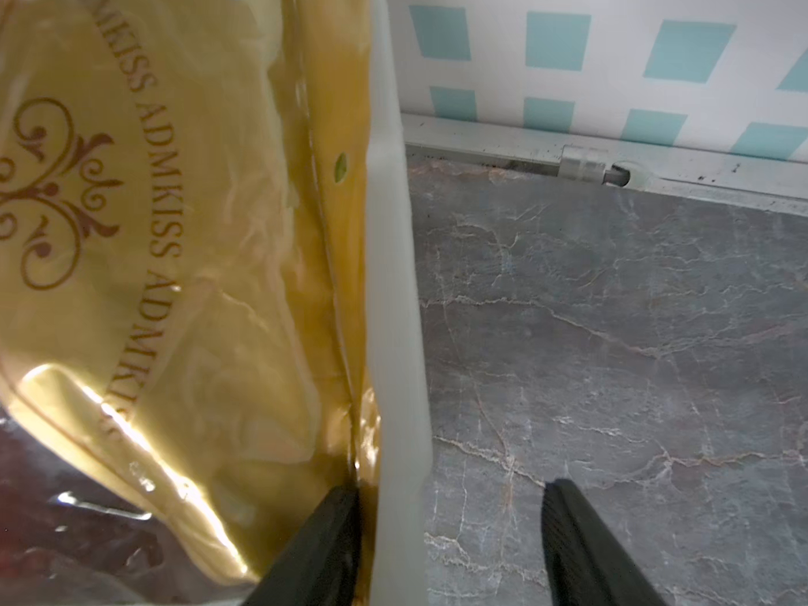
What forward distance along the gripper's pointing direction separates the fingertips from the gold bag at x=162, y=134 in centimetres?
Answer: 2.9 cm
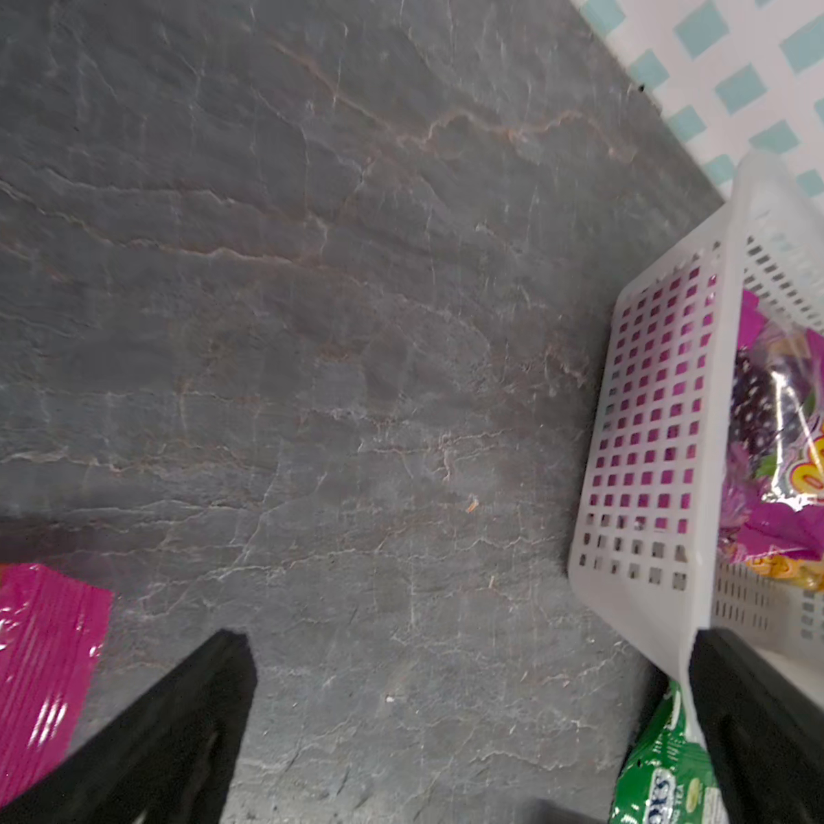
What forward distance along the gripper's pointing direction separates the fingertips from the green candy bag at x=666, y=791 in centimetres?
Answer: 9.0 cm
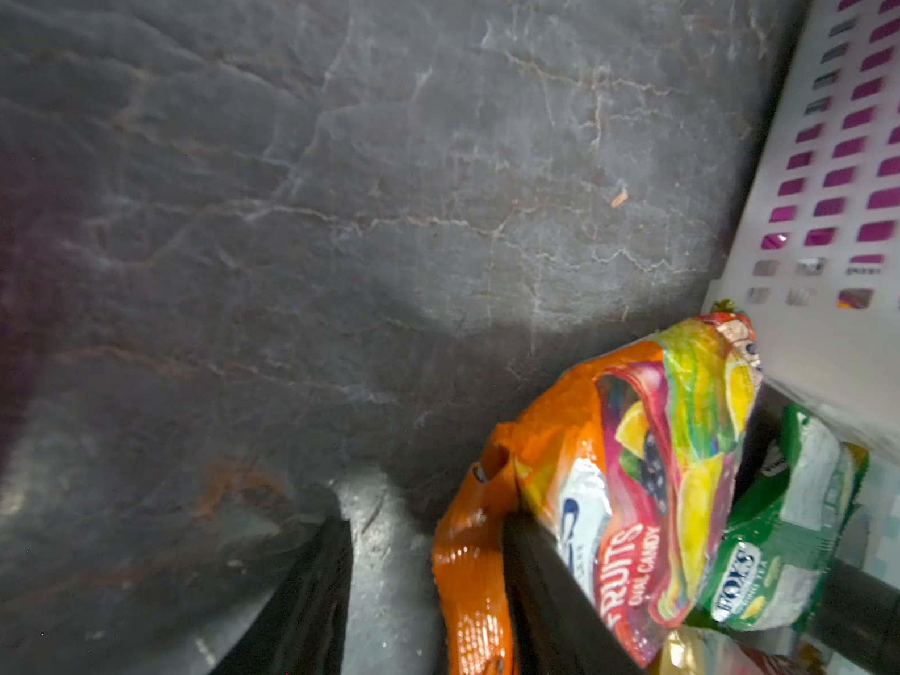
What forward distance along the gripper's pointing direction separates the fingertips from the perforated white basket at x=841, y=269 in centimetres?
Answer: 5.6 cm
